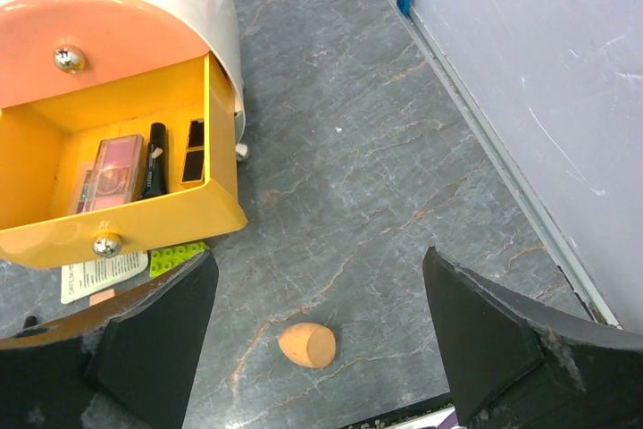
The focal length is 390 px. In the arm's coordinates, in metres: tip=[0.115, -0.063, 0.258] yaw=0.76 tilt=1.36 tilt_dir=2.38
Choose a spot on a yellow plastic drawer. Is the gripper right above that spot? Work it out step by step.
Yellow plastic drawer: pixel (31, 178)
Going straight down, the gripper lands at: (372, 350)
Gap right in the image ≈ -0.320 m
Gap up in the image ≈ 0.154 m
Image right, in the arm's axes = (cos(yaw), sin(yaw)) = (cos(0.76), sin(0.76)) = (0.725, 0.689)
Image up, in the arm's axes = (-sin(yaw), cos(yaw)) = (-0.689, 0.725)
Move = gap right × image right + gap up × image up = -0.320 × (0.725, 0.689) + 0.154 × (-0.689, 0.725) = (-0.338, -0.109) m
Target = tip + move = (0.115, -0.063) + (-0.338, -0.109) = (-0.223, -0.172) m
Distance to move = √((-0.338)² + (-0.109)²) = 0.355 m
Lined up (within 0.02 m)? 0.355 ≥ 0.02, so no
